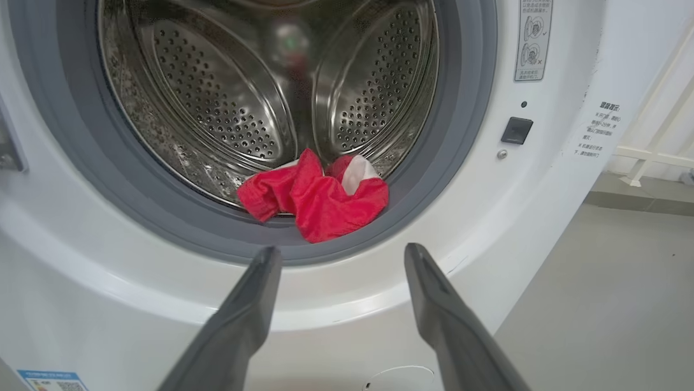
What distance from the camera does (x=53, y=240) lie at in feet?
0.837

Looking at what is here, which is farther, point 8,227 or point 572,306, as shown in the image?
point 572,306

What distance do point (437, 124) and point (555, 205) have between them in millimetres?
139

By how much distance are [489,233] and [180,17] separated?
1.791ft

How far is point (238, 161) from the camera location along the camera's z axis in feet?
2.021

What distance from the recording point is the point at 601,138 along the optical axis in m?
0.254

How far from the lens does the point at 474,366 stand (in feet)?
0.194

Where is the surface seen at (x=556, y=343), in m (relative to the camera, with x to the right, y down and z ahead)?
(0.461, 0.324, 0.634)

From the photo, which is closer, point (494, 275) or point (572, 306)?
point (494, 275)

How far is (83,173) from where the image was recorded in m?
0.235

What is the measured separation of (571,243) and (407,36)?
917 mm

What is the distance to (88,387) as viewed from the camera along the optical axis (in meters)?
0.344

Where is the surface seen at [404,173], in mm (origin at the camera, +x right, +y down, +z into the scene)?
(55, -20, 296)

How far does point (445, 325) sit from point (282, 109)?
1.807ft

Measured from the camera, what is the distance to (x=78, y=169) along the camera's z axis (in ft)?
0.763

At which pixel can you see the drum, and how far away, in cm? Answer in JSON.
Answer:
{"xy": [341, 250], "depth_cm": 30.4}

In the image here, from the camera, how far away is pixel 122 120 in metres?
0.281

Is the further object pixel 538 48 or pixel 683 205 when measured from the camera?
pixel 683 205

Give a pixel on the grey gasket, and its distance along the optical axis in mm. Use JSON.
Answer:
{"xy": [155, 199], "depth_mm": 261}
